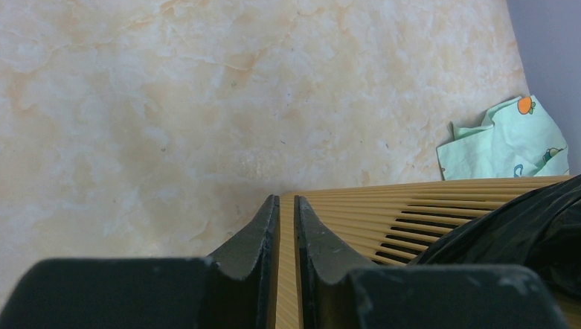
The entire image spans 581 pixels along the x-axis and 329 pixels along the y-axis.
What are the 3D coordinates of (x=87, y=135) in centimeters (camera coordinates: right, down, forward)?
(-18.1, -2.6, 28.2)

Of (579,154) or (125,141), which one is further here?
(579,154)

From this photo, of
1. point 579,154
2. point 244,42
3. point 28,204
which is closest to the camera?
point 28,204

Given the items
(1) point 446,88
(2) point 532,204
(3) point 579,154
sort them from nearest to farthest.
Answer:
(2) point 532,204 < (1) point 446,88 < (3) point 579,154

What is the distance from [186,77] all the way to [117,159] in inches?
4.07

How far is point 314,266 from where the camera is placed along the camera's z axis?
7.4 cm

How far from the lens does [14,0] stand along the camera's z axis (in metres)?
0.26

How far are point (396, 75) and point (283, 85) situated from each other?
0.18 meters

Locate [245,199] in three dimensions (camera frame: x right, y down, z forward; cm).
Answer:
(-4.9, 3.7, 34.7)

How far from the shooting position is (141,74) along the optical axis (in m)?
0.30

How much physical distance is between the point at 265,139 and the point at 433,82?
0.961 ft

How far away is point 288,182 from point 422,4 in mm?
349

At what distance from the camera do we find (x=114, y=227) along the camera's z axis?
0.29m

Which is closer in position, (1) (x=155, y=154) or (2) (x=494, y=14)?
(1) (x=155, y=154)

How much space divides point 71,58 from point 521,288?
344mm

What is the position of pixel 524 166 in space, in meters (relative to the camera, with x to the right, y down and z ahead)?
(0.419, 0.003, 0.575)

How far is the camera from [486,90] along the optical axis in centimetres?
54.7

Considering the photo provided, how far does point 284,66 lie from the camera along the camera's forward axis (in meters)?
0.37

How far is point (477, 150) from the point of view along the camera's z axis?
18.97 inches

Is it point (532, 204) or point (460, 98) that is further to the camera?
point (460, 98)

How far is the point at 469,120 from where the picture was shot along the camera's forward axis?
523mm

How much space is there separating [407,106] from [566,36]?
0.39 meters

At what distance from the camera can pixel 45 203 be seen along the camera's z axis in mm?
267
